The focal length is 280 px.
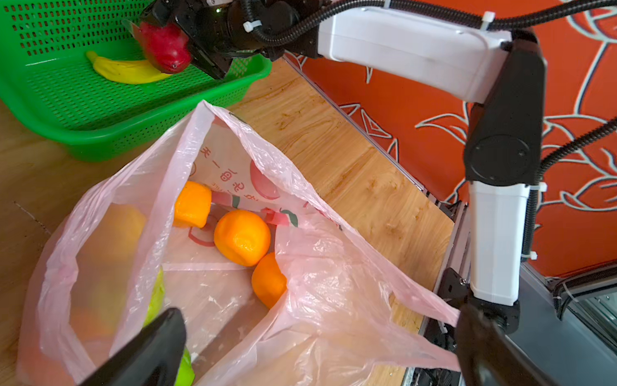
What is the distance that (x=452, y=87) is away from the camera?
25.4 cm

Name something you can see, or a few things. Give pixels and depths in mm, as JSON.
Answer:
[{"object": "green basket", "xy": [44, 32], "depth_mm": 413}, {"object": "plastic bag", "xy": [323, 336], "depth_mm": 338}, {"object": "yellow banana", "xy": [125, 70], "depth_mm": 454}, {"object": "red dragon fruit", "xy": [167, 46], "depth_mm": 391}]

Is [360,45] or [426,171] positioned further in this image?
[426,171]

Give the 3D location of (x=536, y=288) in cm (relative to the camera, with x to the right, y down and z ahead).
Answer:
(54.6, 21.1, 67.1)

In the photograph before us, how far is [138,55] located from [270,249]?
43.2 cm

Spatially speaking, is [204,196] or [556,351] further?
[556,351]

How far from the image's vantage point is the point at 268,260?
378mm

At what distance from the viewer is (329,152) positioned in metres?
0.61

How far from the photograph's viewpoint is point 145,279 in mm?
211

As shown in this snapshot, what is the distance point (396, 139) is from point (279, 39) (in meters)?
0.52

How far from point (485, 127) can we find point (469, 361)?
0.22 m

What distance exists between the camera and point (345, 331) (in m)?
0.34

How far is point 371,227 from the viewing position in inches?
21.77

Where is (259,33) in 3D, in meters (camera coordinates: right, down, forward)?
(-0.055, -0.170, 0.302)

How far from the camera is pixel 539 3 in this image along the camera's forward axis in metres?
0.44

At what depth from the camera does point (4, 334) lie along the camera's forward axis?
299mm

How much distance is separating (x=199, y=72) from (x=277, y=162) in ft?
1.26

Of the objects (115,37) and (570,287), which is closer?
(115,37)
